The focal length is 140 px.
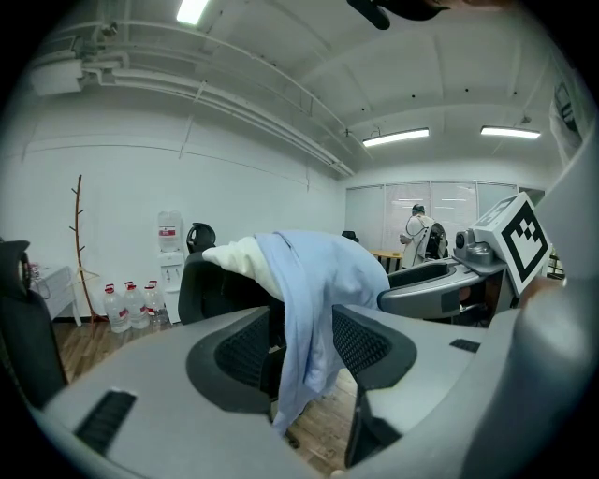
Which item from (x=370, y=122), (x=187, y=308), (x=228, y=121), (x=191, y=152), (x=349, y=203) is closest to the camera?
(x=187, y=308)

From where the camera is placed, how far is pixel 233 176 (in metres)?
1.839

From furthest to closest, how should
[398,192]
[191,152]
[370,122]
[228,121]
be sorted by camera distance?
1. [398,192]
2. [370,122]
3. [228,121]
4. [191,152]

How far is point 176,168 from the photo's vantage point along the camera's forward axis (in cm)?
128.0

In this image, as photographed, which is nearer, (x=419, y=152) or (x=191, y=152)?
(x=191, y=152)

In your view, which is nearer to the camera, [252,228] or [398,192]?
[252,228]

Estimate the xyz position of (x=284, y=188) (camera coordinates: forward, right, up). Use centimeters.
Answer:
(253.0, -28.6, 92.6)

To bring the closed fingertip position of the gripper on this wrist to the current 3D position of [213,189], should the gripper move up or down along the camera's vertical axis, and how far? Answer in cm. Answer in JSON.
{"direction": "up", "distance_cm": 70.8}

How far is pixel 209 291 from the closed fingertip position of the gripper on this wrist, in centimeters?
17.4

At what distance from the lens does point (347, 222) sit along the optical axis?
12.257 feet

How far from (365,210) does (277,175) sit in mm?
2319

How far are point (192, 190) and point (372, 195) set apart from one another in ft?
11.921

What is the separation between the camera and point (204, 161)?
1518 mm

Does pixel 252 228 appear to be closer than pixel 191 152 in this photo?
No

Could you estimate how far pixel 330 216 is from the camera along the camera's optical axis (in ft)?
11.887

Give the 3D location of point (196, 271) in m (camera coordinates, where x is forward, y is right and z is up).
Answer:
(0.165, -0.143, -0.046)

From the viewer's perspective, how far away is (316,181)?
3159 mm

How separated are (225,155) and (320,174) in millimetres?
2237

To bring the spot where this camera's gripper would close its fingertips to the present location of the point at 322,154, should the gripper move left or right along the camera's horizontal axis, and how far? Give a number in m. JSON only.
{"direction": "right", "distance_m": 0.436}

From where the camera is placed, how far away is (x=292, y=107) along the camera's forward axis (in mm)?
2170

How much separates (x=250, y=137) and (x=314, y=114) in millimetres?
1483

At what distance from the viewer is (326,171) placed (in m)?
3.424

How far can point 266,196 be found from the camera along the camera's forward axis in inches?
89.33

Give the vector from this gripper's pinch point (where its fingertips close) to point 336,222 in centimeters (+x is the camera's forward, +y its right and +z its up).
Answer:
(373.3, 99.4, 50.1)

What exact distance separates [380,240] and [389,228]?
1.199 feet

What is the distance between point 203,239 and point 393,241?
3.501m

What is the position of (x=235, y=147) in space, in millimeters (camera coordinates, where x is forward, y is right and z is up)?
(1791, -972, 1363)
